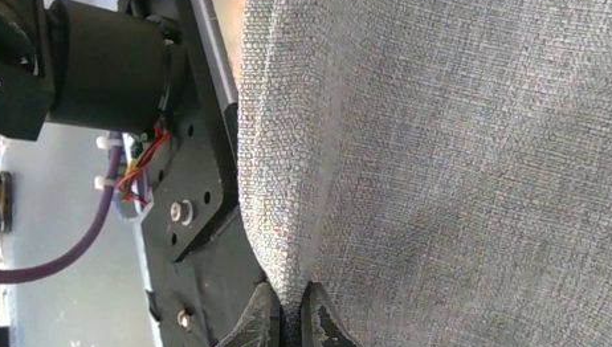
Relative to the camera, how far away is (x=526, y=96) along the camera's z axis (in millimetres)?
150

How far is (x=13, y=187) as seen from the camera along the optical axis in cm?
67.2

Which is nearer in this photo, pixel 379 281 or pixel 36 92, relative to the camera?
pixel 379 281

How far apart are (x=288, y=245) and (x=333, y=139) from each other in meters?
0.04

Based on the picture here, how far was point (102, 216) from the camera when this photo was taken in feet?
1.23

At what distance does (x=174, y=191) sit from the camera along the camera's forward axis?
0.991 ft

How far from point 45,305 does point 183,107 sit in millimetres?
318

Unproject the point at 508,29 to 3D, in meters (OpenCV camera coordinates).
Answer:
(0.053, -0.038, 0.153)

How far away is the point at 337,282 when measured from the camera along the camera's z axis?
0.537ft

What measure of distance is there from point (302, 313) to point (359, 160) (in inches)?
2.27

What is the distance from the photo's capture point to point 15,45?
245 millimetres

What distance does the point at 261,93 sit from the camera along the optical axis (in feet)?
0.46

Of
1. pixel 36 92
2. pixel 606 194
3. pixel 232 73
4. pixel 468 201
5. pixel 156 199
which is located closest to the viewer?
pixel 606 194

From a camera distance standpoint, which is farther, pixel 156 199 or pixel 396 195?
pixel 156 199

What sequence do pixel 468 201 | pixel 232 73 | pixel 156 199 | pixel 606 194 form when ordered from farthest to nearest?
pixel 156 199 → pixel 232 73 → pixel 468 201 → pixel 606 194

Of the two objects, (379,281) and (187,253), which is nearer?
(379,281)

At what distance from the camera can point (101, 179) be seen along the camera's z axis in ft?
1.26

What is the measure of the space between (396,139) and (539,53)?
0.143 feet

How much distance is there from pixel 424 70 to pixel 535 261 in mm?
60

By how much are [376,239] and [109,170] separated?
0.27m

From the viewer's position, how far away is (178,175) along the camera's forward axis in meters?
0.30

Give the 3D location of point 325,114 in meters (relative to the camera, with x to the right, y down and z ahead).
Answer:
(0.005, -0.015, 0.149)

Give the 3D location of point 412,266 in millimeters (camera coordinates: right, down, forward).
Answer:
(31, 27, 166)
